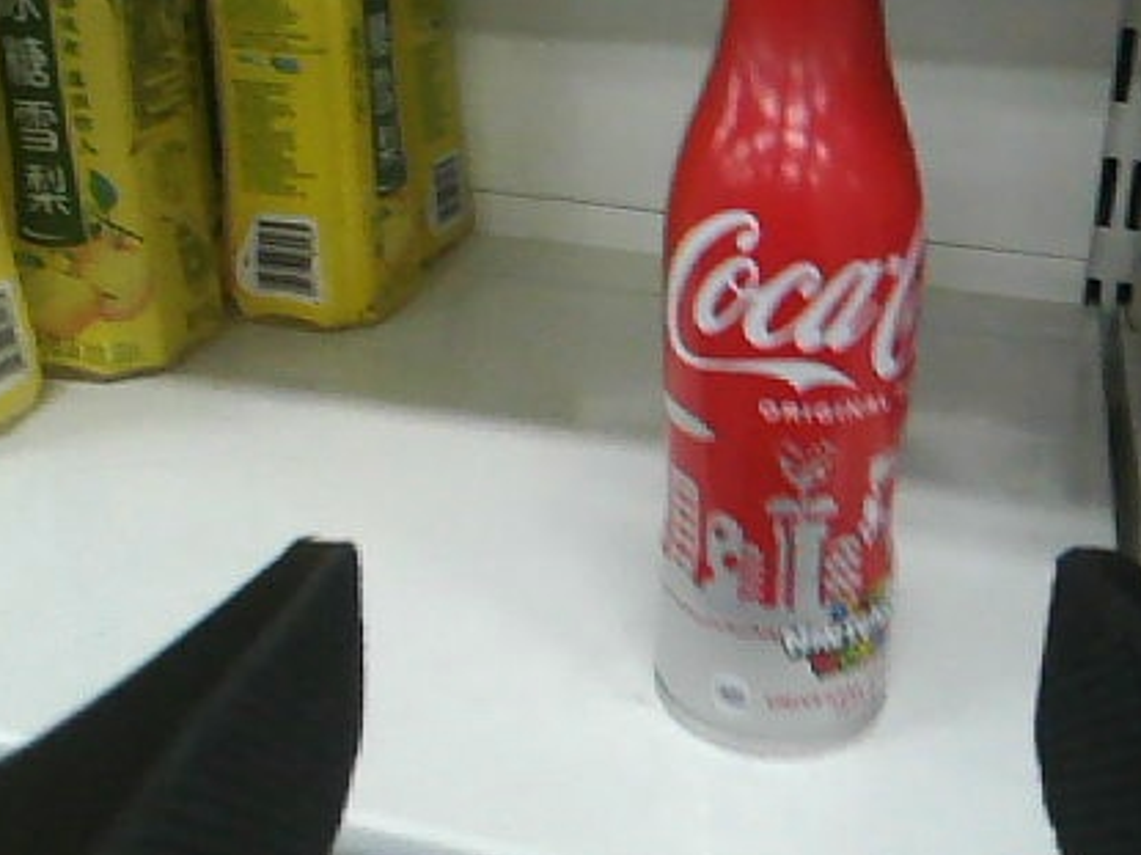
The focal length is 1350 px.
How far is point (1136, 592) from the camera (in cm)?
10.6
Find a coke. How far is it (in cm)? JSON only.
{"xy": [798, 193], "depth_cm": 24.7}
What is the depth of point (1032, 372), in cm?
48.5
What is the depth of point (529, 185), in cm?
59.0
